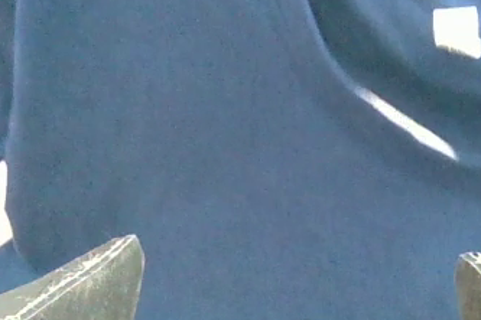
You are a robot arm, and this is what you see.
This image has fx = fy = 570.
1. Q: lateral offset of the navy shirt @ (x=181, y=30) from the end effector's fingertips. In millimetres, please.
left 62
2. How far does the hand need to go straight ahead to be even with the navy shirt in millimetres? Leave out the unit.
159
